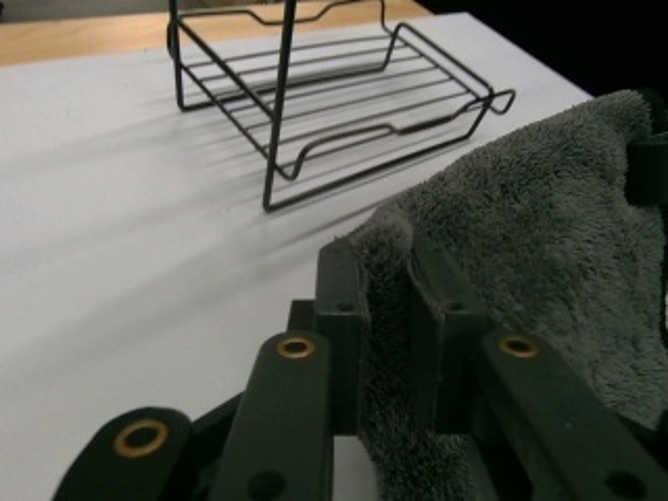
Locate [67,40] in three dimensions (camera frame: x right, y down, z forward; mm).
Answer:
(-216, -171, 366)

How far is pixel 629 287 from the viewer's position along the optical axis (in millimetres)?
155

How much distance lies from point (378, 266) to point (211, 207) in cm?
18.2

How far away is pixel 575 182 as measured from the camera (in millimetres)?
150

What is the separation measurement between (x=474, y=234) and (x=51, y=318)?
0.18 meters

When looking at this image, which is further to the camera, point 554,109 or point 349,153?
point 554,109

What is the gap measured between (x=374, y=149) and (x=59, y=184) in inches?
7.87

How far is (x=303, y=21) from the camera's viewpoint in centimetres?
45.9

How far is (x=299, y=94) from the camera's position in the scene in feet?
1.16

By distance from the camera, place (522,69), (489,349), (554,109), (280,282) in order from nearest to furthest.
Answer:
(489,349) → (280,282) → (554,109) → (522,69)

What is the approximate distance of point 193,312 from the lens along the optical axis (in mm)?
212

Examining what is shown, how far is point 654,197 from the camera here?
6.16 inches

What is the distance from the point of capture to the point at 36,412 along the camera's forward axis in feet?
0.56

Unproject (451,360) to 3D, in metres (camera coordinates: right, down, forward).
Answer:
(0.020, 0.018, 0.075)

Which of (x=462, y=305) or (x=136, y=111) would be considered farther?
(x=136, y=111)

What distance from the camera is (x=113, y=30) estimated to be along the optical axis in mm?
392

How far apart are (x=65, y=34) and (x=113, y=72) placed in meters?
0.10

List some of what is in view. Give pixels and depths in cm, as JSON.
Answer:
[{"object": "rack", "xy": [330, 94], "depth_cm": 36.3}, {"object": "towel", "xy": [541, 239], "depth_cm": 14.3}]
